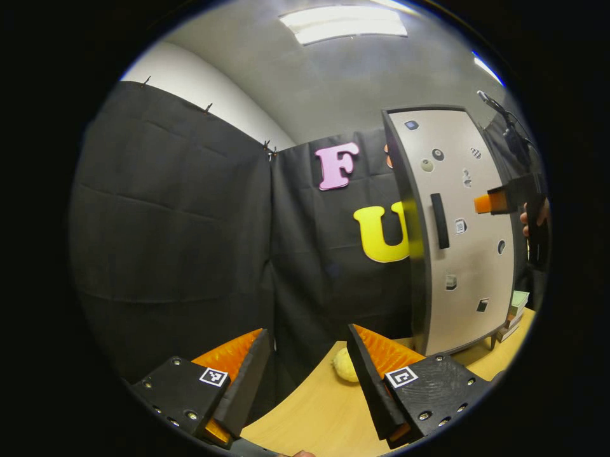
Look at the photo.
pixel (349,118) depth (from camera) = 2.72m
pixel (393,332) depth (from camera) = 0.80m
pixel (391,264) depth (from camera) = 0.89m
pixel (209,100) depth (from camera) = 1.63m
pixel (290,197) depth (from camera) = 1.31m
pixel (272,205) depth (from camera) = 1.38m
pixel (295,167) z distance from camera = 1.36m
